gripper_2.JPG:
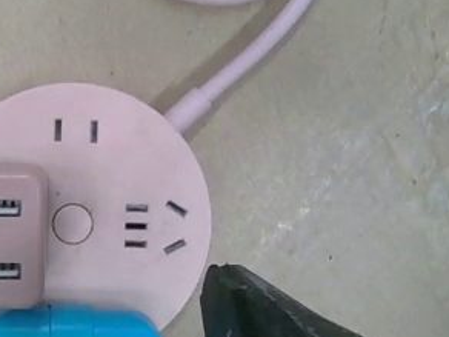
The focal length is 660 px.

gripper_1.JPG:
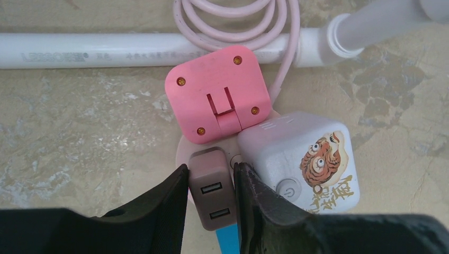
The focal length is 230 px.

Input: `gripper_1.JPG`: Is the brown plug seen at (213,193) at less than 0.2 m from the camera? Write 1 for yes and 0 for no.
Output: 1
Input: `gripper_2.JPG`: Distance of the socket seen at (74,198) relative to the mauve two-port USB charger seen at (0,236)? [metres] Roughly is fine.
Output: 0.05 m
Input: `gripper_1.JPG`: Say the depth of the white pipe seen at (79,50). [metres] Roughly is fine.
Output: 0.16 m
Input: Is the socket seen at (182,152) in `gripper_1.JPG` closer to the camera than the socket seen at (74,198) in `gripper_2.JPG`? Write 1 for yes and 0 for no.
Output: 1
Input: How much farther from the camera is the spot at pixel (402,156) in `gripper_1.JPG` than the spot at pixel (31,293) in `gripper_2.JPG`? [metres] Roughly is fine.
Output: 0.06 m
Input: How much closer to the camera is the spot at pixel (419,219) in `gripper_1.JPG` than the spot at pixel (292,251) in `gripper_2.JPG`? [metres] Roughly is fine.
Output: 0.25 m
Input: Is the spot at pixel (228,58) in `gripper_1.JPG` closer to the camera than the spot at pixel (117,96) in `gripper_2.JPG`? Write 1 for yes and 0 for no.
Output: 1
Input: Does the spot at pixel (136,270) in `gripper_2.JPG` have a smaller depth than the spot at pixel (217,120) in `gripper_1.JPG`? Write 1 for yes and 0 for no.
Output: 0
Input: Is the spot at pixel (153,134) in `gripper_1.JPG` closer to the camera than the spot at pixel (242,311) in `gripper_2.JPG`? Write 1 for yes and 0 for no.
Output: 0
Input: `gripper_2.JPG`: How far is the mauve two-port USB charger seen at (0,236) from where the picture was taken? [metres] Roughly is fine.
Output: 0.18 m
